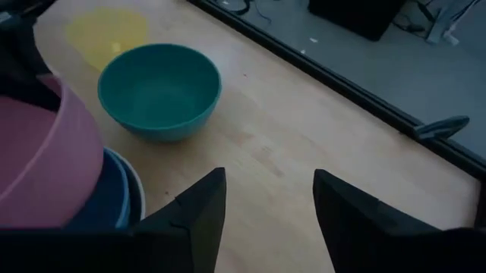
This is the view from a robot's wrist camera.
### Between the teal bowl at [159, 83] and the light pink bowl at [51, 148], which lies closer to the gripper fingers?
the light pink bowl

